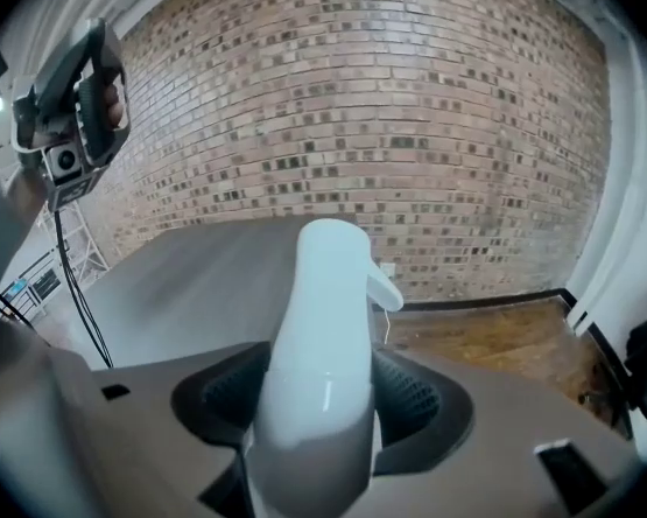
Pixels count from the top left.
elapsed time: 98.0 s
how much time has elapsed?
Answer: 98.0 seconds have elapsed.
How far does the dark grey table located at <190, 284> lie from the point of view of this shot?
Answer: About 41.8 cm.
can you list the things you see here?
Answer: a white bottle-like object, black gripper fingers, a grey table, a brick wall, a wooden floor, some black cables and a hand-held device with a camera.
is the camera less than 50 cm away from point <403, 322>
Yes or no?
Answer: No.
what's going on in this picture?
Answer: a gripper is holding a white bottle-like object with a lever on its side, in a room with a brick wall, while a hand holds another device off to the left.
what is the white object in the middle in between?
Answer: it's between the two black fingers of the gripper.
